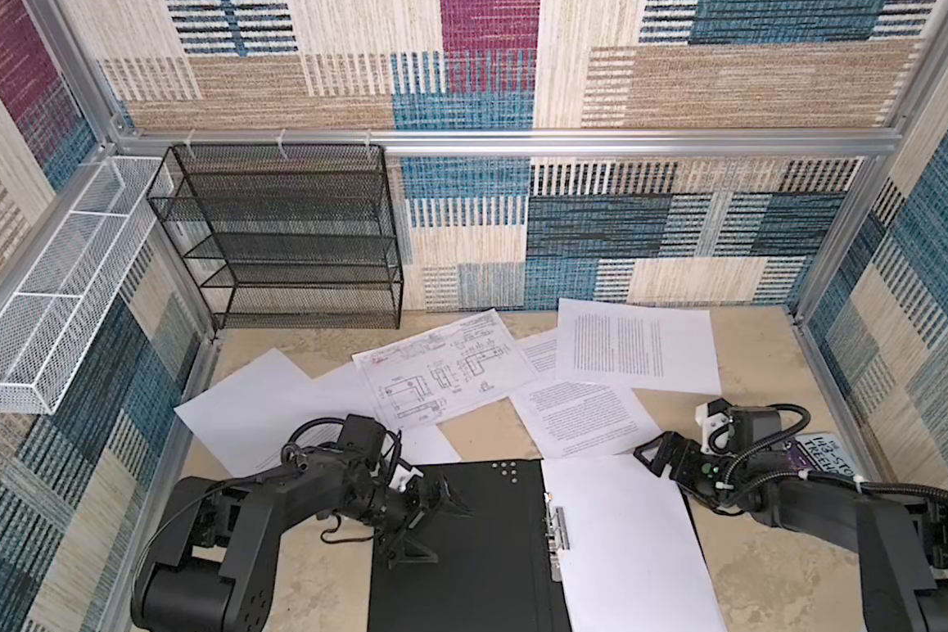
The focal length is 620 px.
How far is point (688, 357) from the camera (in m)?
1.158
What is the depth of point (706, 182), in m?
1.060
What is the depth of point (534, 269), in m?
1.204
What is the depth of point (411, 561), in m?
0.887
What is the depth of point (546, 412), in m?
1.083
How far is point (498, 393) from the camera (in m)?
1.109
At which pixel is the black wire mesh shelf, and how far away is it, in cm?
(273, 236), 112.8 cm
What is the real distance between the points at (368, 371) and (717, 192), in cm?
69.7
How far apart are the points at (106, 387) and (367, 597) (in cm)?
50.6
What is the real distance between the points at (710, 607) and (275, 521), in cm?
63.9
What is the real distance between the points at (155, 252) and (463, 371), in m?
0.581
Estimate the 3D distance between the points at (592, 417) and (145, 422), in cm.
76.0
